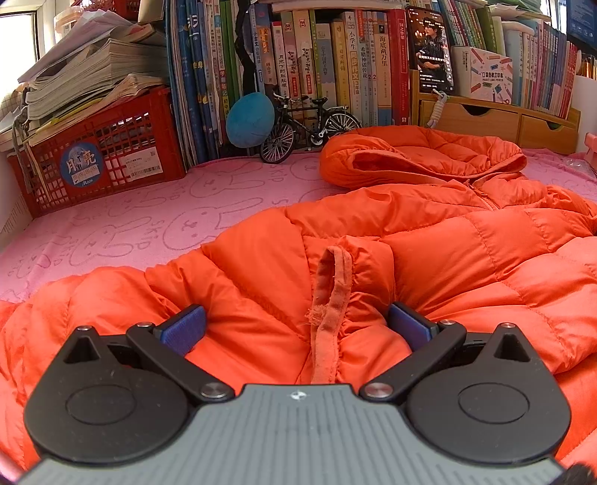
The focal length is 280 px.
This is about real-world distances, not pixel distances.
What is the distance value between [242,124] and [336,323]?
12.10 inches

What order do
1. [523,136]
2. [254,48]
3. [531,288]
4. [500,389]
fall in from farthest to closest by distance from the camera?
[523,136]
[254,48]
[531,288]
[500,389]

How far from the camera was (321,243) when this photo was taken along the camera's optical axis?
0.561 feet

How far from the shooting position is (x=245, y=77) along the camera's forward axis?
0.34 meters

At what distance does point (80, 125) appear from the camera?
30.1cm

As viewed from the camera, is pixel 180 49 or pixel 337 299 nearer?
pixel 337 299

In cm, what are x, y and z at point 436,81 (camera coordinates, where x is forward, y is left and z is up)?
(35.9, -22.5, 25.9)

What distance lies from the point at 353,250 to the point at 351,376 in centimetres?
5.9

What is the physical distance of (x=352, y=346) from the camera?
0.11 m

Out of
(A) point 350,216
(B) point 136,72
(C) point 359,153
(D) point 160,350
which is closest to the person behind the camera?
(D) point 160,350

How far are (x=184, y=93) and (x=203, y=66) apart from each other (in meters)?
0.05

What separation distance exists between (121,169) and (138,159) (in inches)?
1.47

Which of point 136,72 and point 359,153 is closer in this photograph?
point 359,153

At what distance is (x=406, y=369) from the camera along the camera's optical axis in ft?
0.22

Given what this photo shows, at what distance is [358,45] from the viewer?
13.62 inches

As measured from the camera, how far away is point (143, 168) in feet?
1.19

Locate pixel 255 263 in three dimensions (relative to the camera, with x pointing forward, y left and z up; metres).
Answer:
(0.153, 0.023, -0.012)

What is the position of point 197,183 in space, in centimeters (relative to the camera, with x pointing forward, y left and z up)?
(34.7, 13.1, 7.6)

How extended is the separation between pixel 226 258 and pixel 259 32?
1.136ft

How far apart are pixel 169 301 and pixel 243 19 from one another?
1.242 feet

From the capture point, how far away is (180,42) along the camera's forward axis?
11.17 inches

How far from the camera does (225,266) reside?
0.15m

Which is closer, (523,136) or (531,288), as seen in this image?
(531,288)
